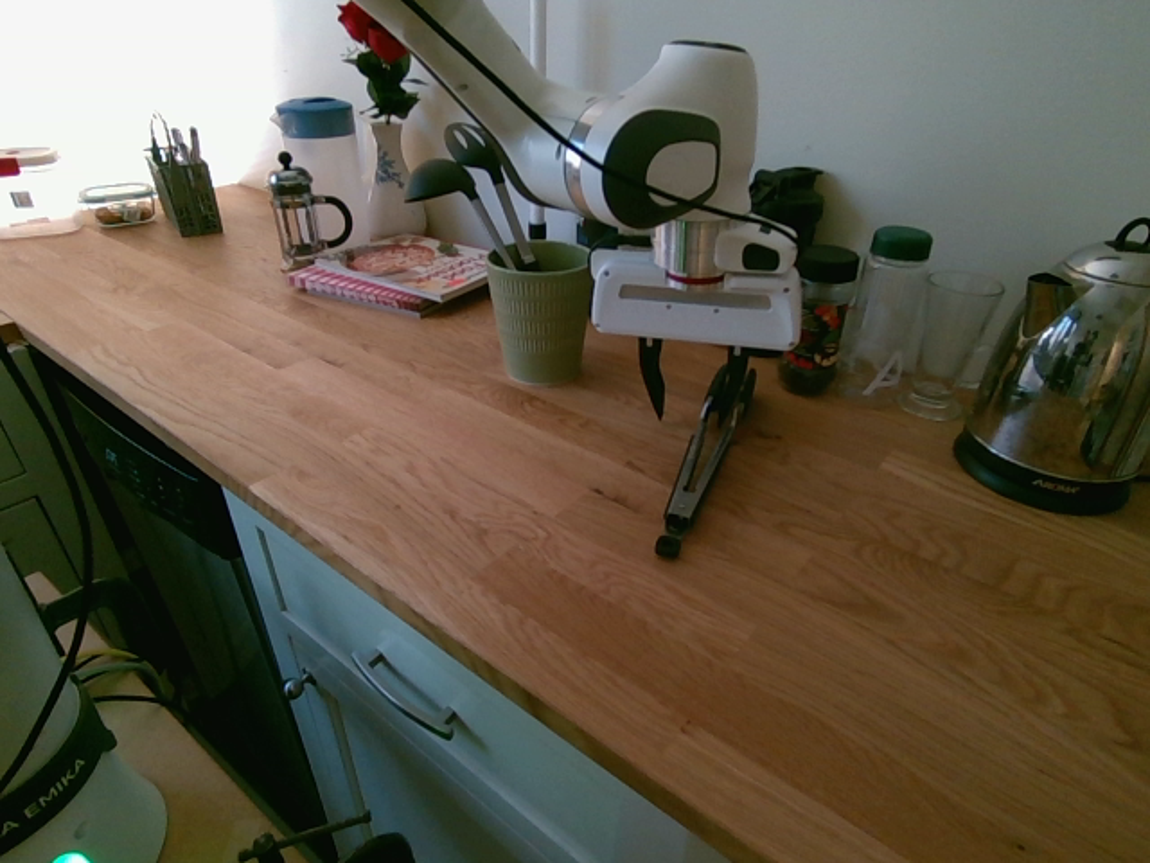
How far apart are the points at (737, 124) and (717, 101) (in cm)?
2.7
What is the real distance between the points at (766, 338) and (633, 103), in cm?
24.4
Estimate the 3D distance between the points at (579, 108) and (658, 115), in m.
0.069
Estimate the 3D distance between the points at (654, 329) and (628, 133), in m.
0.216
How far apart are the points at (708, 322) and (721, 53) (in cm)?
22.4
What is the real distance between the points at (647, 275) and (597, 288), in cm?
5.2
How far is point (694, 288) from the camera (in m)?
0.634
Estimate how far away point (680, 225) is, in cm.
59.7
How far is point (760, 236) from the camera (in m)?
0.612
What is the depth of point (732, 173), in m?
0.575
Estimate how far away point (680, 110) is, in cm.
52.1
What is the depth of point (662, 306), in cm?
66.7
